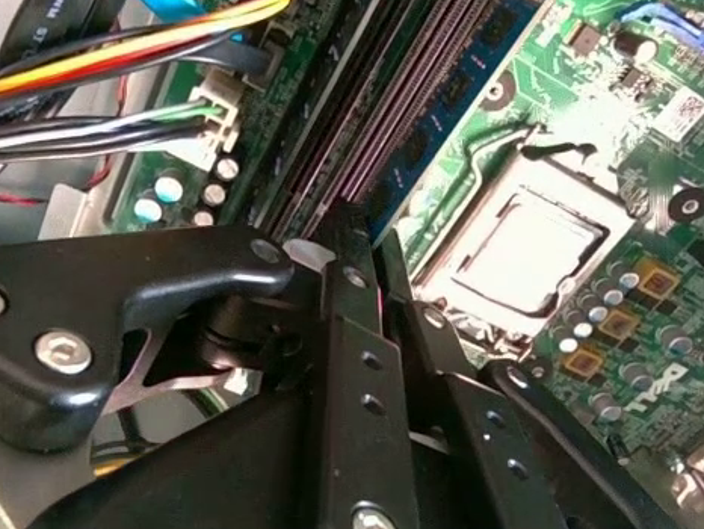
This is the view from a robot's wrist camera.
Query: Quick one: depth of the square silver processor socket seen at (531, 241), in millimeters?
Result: About 184 millimeters
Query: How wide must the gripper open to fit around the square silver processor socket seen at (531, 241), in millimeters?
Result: About 55 millimeters
